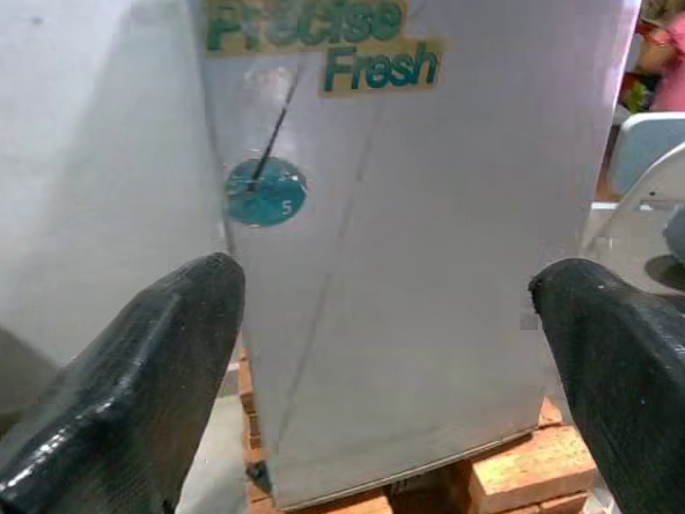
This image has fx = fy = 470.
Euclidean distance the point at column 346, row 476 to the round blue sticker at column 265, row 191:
45 cm
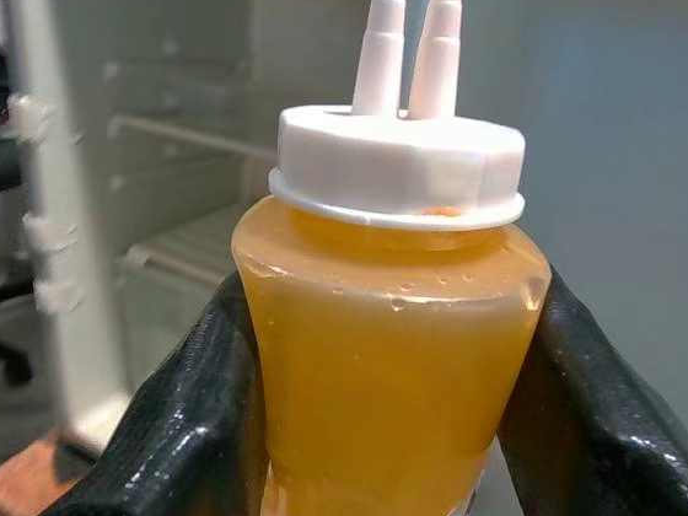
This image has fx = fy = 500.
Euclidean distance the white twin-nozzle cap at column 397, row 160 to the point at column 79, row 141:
56 cm
